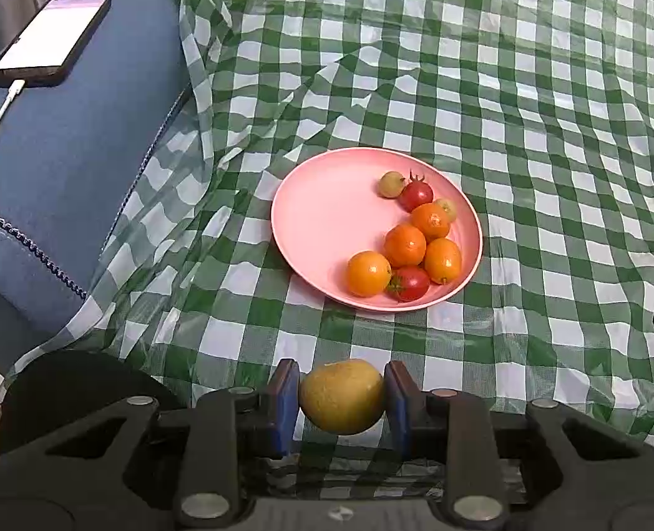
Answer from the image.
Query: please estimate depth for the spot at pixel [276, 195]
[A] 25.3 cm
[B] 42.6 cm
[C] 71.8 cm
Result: B
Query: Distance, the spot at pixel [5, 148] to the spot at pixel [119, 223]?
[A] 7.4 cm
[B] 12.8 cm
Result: B
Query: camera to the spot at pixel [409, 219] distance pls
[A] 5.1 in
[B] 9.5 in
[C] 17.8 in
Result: C
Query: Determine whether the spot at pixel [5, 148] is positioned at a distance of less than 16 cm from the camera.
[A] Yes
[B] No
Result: B
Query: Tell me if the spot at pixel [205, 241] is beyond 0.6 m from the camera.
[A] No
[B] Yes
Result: A
